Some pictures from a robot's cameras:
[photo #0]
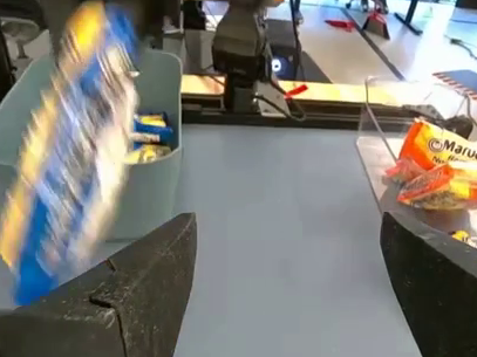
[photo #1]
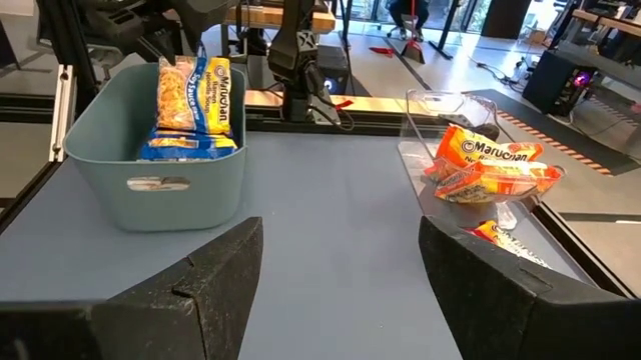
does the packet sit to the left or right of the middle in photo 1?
Right.
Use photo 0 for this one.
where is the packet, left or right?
Right.
